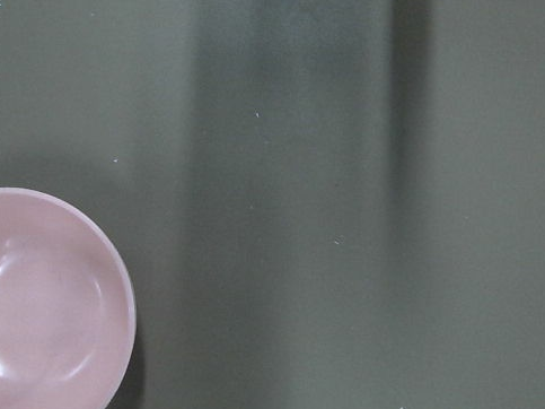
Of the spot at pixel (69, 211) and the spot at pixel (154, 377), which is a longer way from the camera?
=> The spot at pixel (154, 377).
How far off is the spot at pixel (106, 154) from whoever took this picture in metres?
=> 0.317 m.
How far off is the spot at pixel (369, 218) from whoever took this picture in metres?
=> 0.313 m.
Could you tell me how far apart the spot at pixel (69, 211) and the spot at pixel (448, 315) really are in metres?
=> 0.219 m.
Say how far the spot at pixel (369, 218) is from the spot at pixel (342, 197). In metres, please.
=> 0.020 m.
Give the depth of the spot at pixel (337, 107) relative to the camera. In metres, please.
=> 0.320 m.
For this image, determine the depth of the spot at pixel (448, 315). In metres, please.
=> 0.307 m.
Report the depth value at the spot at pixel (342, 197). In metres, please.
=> 0.314 m.
